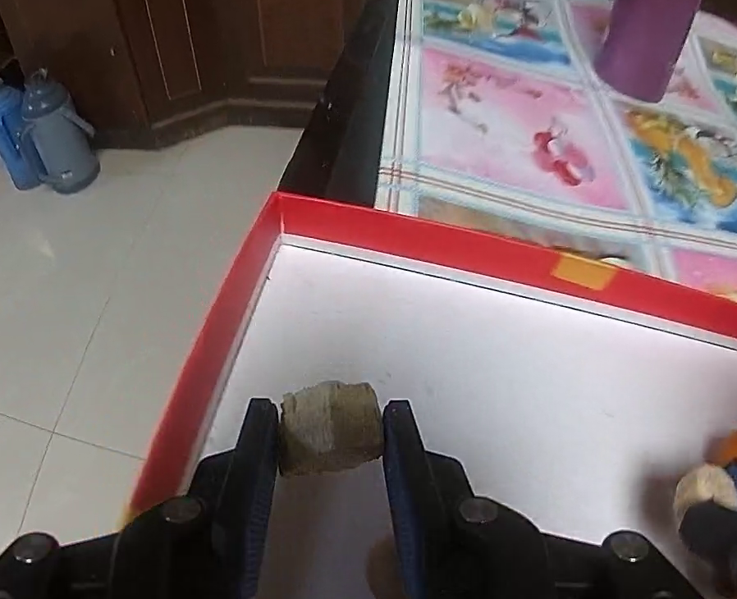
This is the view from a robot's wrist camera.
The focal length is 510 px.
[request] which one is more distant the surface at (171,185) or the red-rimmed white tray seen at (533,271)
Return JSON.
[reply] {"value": "surface at (171,185)"}
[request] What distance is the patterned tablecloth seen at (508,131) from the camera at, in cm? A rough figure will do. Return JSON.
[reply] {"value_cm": 28}
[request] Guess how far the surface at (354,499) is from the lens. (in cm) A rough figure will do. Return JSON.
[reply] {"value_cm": 15}
